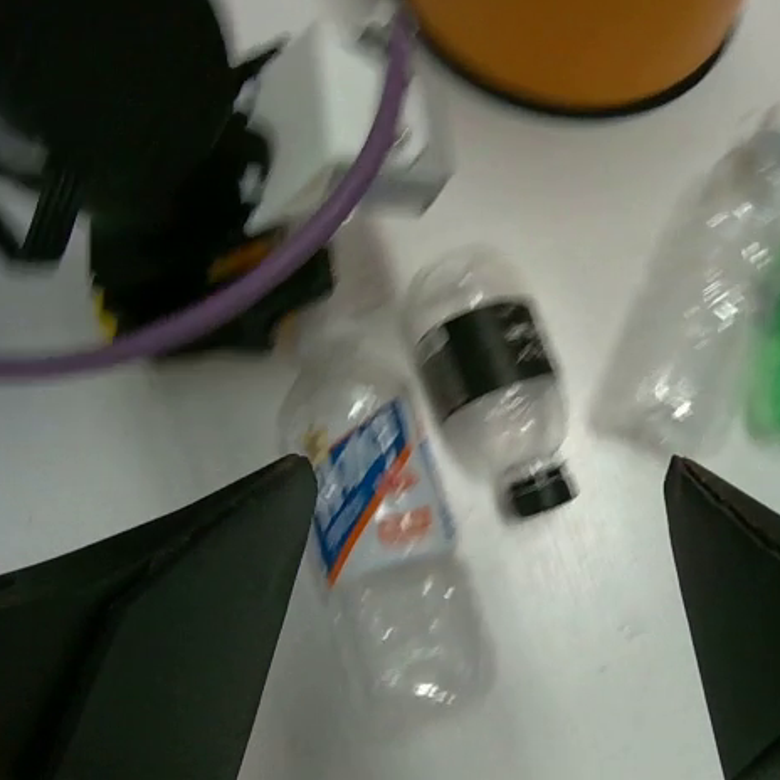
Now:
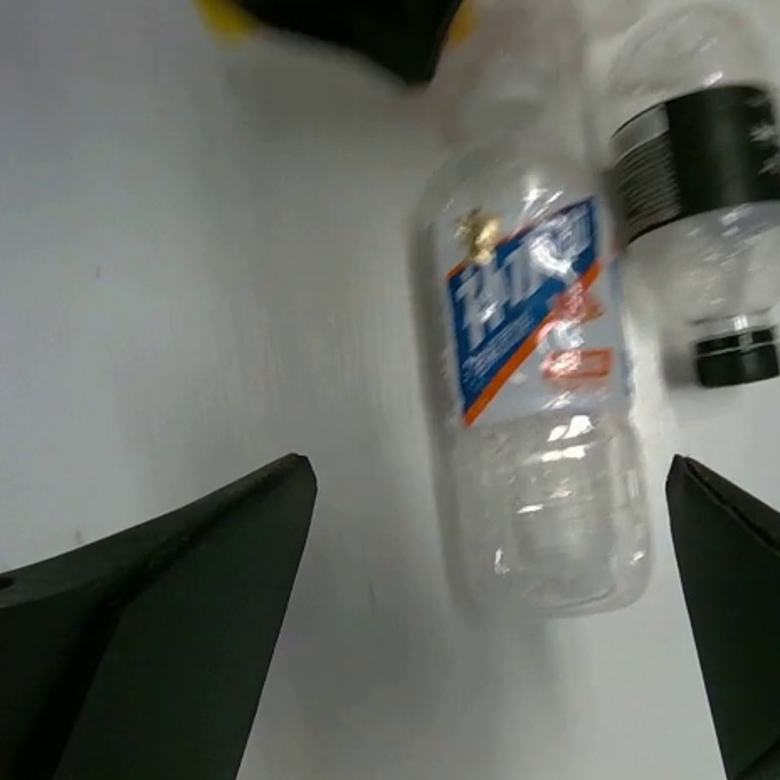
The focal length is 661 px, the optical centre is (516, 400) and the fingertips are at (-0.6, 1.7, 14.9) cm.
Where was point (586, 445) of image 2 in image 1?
[423, 582]
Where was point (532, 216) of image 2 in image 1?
[353, 421]
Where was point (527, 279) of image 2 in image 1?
[356, 469]
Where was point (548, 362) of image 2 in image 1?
[382, 526]
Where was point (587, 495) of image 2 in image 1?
[431, 620]
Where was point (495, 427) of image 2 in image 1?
[352, 582]
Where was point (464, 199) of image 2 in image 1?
[302, 419]
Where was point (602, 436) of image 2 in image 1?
[435, 573]
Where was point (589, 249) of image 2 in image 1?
[399, 437]
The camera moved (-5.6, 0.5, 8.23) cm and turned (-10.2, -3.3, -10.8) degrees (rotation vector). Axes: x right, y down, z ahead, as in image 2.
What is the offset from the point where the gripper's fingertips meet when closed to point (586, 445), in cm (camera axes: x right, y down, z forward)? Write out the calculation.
Match in image 1: (423, 582)
Lens distortion: small
With the camera's turn undone = (423, 582) rotated by (10.2, 3.3, 10.8) degrees = (443, 444)
Parallax in x = 443 − 586 = -143 px
Pixels from centre = 443 − 516 = -73 px
Depth = (focal length × move right − pixels from centre × move ahead) / parallax = (661 × (-5.6) − (-73) × 8.23) / (-143) = (-3701.6 − (-600.79)) / (-143) = -3100.81 / (-143) = 21.7 cm
Right of the camera = (x − centre x) × depth / focal length = (586 − 516) × 21.7 / 661 = 2.3 cm
Down from the camera = (y − centre y) × depth / focal length = (445 − 400) × 21.7 / 661 = 1.5 cm
From the fingertips = (right, down, depth) − fingertips = (2.3, 1.5, 21.7) − (-0.6, 1.7, 14.9) = (2.9, -0.2, 6.8) cm
Between the fingers? no
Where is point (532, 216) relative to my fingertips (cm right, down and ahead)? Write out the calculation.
Match in image 1: (353, 421)
Lens distortion: small
With the camera's turn undone = (353, 421) rotated by (10.2, 3.3, 10.8) degrees = (401, 276)
Parallax in x = 401 − 532 = -131 px
Pixels from centre = 401 − 516 = -115 px
Depth = (focal length × move right − pixels from centre × move ahead) / parallax = (661 × (-5.6) − (-115) × 8.23) / (-131) = (-3701.6 − (-946.45)) / (-131) = -2755.15 / (-131) = 21.0 cm
Right of the camera = (x − centre x) × depth / focal length = (532 − 516) × 21.0 / 661 = 0.5 cm
Down from the camera = (y − centre y) × depth / focal length = (216 − 400) × 21.0 / 661 = -5.8 cm
From the fingertips = (right, down, depth) − fingertips = (0.5, -5.8, 21.0) − (-0.6, 1.7, 14.9) = (1.1, -7.5, 6.1) cm
Between the fingers? no
